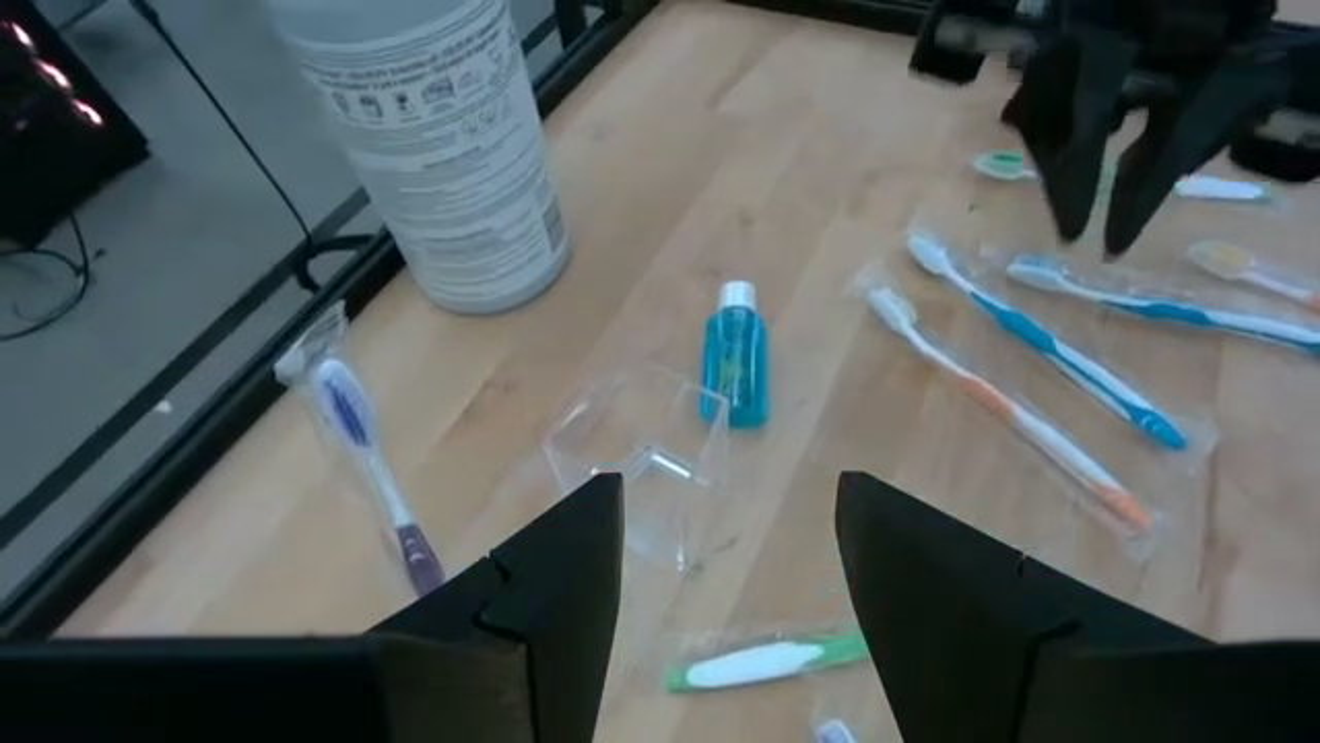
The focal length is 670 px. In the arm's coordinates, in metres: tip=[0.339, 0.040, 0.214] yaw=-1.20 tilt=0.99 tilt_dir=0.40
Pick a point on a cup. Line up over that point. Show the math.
Cup: pixel (650, 465)
Spot straight below the gripper: (716, 727)
Gap right in the image ~ -0.030 m
Gap up in the image ~ 0.127 m
Image right, in the arm's axes = (cos(yaw), sin(yaw)) = (cos(-1.20), sin(-1.20)) = (0.362, -0.932)
Image up, in the arm's axes = (-sin(yaw), cos(yaw)) = (0.932, 0.362)
Move = gap right * image right + gap up * image up = -0.030 * (0.362, -0.932) + 0.127 * (0.932, 0.362) = (0.108, 0.074) m
Target = tip + move = (0.339, 0.040) + (0.108, 0.074) = (0.447, 0.114) m
Distance to move = sqrt(0.108**2 + 0.074**2) = 0.131 m
Lined up before the move (within 0.02 m)? 0.131 >= 0.02, so no
